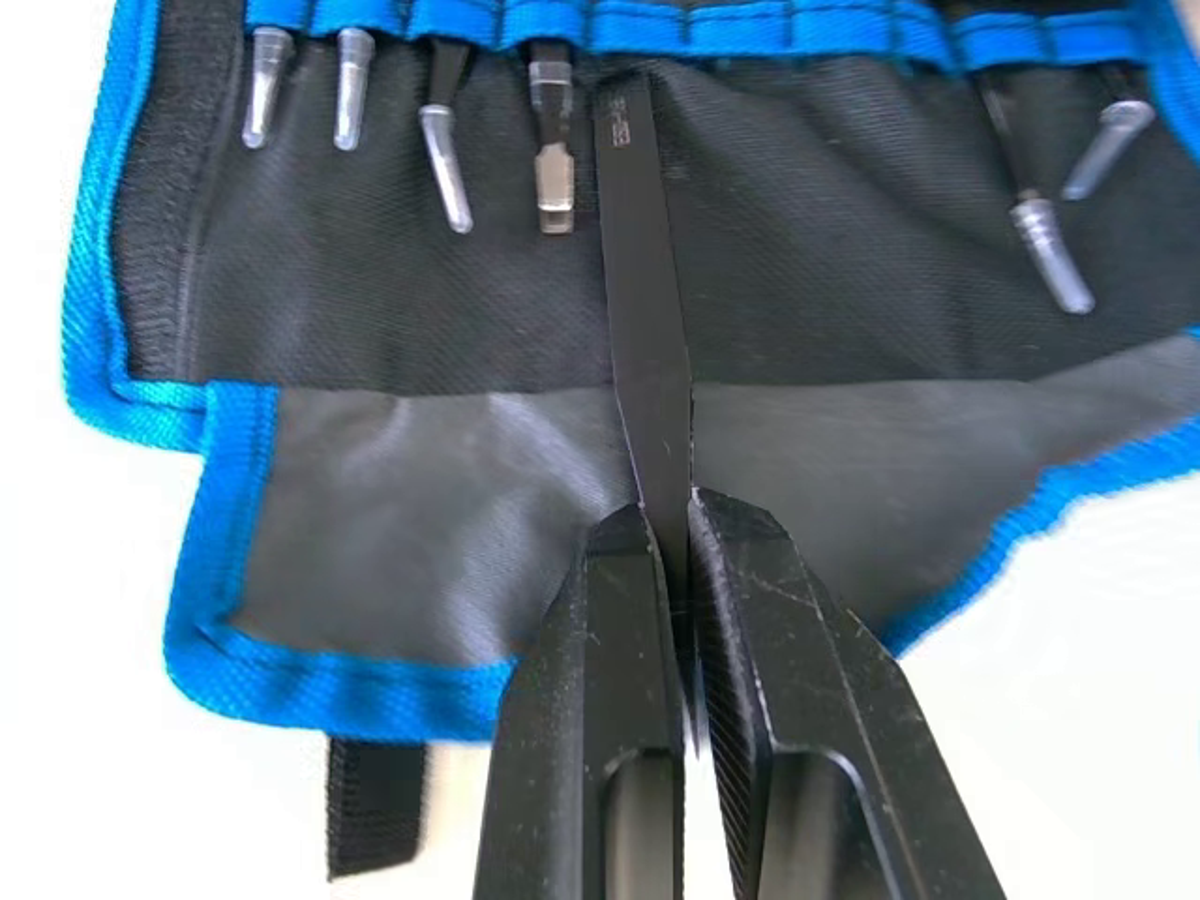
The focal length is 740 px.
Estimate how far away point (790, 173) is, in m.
0.13
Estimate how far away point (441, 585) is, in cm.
10.5
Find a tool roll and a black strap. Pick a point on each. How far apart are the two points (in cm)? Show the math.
Tool roll: pixel (334, 282), depth ≈ 11.9 cm
Black strap: pixel (377, 779), depth ≈ 10.0 cm
Gap across the image ≈ 7.3 cm
Depth gap = 11.9 − 10.0 = 1.9 cm
Total distance = √(gap across the image² + depth gap²) = √(7.3² + 1.9²) = 7.5 cm
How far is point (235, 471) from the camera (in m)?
0.11
